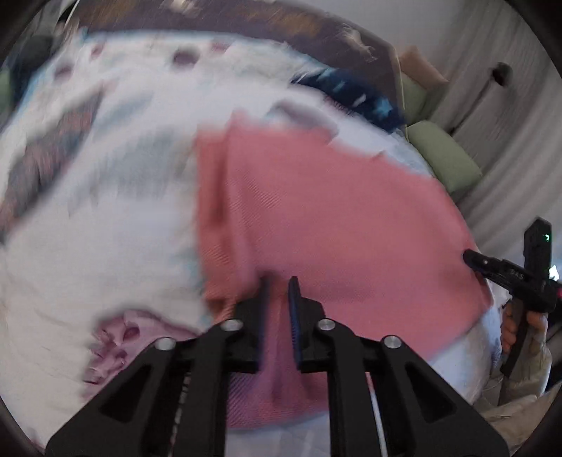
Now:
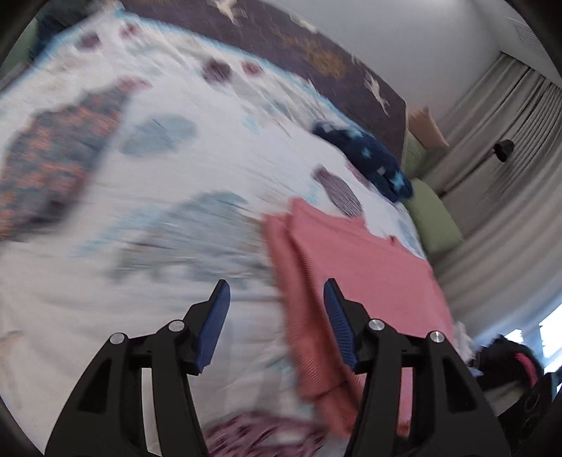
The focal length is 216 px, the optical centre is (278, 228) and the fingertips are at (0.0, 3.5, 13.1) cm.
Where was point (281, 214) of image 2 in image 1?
[214, 139]
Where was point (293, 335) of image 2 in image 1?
[200, 233]
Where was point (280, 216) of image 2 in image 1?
[213, 141]
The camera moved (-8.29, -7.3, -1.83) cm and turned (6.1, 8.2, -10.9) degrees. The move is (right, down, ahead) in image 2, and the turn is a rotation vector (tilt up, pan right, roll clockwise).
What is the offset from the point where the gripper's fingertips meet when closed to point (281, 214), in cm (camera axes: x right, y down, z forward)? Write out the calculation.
Same point in image 1: (214, 139)
Lens distortion: small
With the camera's turn undone = (214, 139) rotated by (-6.1, -8.2, 10.9) degrees = (199, 148)
Shift in x = 199 - 281 = -82 px
Pixels from centre = 199 - 278 = -79 px
Depth = (focal length * move right - pixels from centre * move ahead) / shift = (216 * (-8.29) - (-79) * (-1.83)) / (-82) = (-1790.64 - 144.57) / (-82) = -1935.21 / (-82) = 23.6 cm
Right of the camera = (x - centre x) * depth / focal length = (281 - 278) * 23.6 / 216 = 0.3 cm
Down from the camera = (y - centre y) * depth / focal length = (214 - 228) * 23.6 / 216 = -1.5 cm
Offset = (right, down, depth) - fingertips = (0.3, -1.5, 23.6) - (0.0, 3.5, 13.1) = (0.3, -5.0, 10.5) cm
Between the fingers? no
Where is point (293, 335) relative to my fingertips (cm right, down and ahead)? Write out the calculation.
Same point in image 1: (200, 233)
Lens distortion: small
With the camera's turn undone = (200, 233) rotated by (-6.1, -8.2, 10.9) degrees = (161, 238)
Shift in x = 161 - 293 = -132 px
Pixels from centre = 161 - 278 = -117 px
Depth = (focal length * move right - pixels from centre * move ahead) / shift = (216 * (-8.29) - (-117) * (-1.83)) / (-132) = (-1790.64 - 214.11) / (-132) = -2004.75 / (-132) = 15.2 cm
Right of the camera ~ 1.2 cm
Down from the camera ~ 8.3 cm
Offset = (right, down, depth) - fingertips = (1.2, 8.3, 15.2) - (0.0, 3.5, 13.1) = (1.2, 4.8, 2.1) cm
Between the fingers? no
